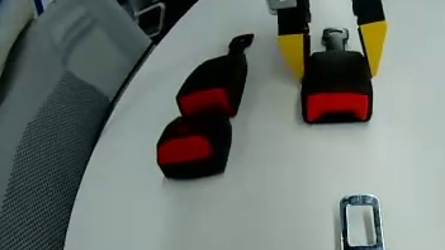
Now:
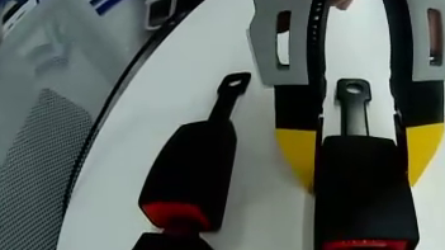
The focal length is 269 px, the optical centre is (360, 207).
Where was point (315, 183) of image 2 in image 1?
[304, 73]
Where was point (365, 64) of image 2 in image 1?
[341, 20]
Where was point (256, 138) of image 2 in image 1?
[261, 67]
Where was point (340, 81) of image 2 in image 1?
[325, 30]
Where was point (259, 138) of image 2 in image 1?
[263, 67]
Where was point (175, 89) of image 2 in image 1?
[192, 52]
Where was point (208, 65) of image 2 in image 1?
[218, 35]
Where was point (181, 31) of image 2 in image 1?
[189, 18]
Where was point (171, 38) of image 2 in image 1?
[181, 24]
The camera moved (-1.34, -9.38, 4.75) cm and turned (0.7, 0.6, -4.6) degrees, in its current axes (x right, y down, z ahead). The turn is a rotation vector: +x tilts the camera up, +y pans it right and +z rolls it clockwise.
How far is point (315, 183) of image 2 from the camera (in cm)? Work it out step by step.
In image 1: (304, 73)
Lens distortion: too large to triangulate
Depth ≈ 14.5 cm
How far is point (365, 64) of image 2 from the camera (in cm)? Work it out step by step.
In image 1: (341, 20)
Lens distortion: too large to triangulate
Depth ≈ 23.5 cm
